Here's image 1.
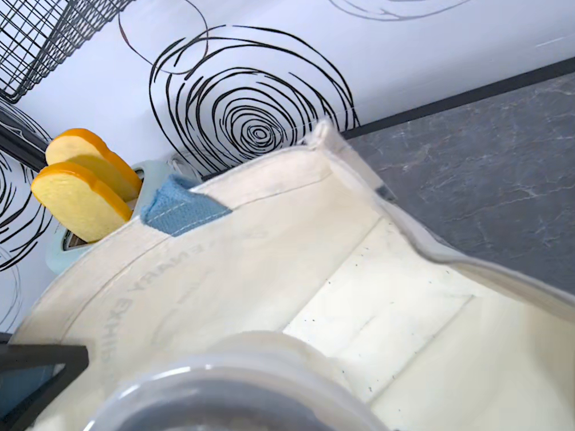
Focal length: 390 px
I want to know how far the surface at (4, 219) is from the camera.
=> 647 mm.
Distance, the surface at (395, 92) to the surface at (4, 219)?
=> 686 mm.
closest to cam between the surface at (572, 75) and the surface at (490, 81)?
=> The surface at (572, 75).
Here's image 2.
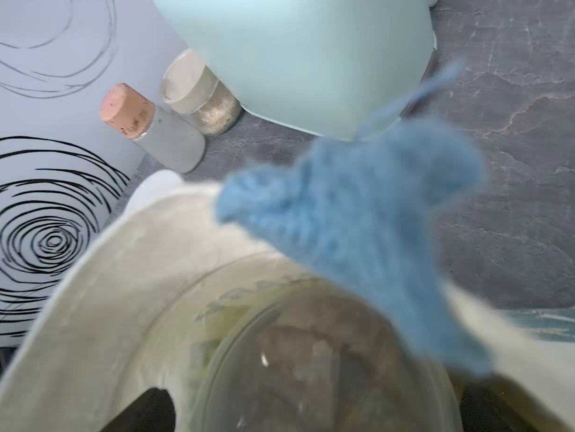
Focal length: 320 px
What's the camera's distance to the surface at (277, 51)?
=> 233 mm.
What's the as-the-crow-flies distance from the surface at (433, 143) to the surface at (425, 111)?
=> 34 mm.
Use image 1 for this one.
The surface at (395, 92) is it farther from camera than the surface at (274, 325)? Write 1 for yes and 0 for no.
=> 1
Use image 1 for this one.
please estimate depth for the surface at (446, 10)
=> 408 mm.
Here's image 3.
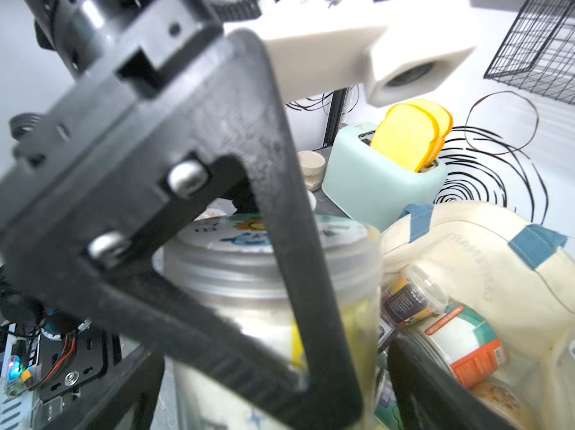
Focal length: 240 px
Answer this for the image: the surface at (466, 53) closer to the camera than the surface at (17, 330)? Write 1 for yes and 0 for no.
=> 1
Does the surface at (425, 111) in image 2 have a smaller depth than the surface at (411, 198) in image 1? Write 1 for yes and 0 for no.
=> 1
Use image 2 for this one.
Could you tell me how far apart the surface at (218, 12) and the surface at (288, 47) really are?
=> 59 mm.
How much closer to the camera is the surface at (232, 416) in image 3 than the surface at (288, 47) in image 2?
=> 152 mm.
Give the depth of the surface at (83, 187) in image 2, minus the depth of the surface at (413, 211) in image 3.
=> 285 mm.
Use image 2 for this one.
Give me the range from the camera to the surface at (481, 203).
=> 234 mm.
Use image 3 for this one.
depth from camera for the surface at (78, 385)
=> 295 mm.
